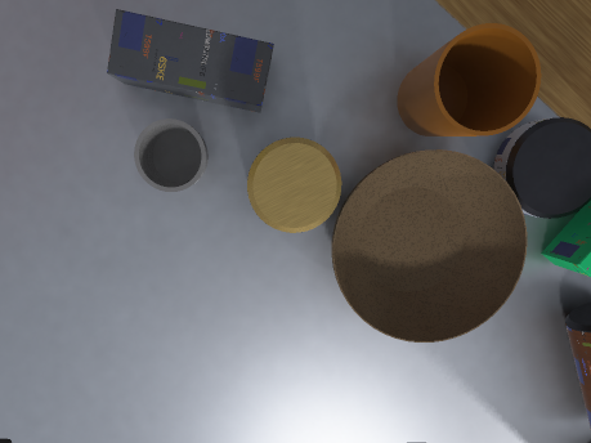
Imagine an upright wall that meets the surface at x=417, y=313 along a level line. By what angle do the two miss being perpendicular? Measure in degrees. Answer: 49°
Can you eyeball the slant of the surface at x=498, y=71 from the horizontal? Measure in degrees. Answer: 88°
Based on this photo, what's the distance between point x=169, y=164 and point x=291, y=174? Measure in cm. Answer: 15.7 cm
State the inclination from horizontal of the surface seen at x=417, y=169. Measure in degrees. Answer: 48°
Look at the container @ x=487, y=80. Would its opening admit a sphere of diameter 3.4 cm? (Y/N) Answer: Y
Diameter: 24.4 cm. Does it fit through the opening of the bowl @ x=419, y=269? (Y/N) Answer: N
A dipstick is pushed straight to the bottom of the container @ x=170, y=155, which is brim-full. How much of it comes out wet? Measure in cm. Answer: 5.0 cm
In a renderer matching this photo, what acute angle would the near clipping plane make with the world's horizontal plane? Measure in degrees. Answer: 7°
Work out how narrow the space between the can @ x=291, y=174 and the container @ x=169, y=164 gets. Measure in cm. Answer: 3.6 cm
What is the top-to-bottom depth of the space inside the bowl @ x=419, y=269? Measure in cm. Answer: 5.5 cm
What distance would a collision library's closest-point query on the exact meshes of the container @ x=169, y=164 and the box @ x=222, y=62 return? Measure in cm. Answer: 2.3 cm
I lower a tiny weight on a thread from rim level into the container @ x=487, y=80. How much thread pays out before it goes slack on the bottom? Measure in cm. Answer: 11.3 cm
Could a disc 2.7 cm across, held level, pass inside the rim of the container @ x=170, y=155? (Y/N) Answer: Y
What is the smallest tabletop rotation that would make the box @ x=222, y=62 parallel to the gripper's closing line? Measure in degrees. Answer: 11°
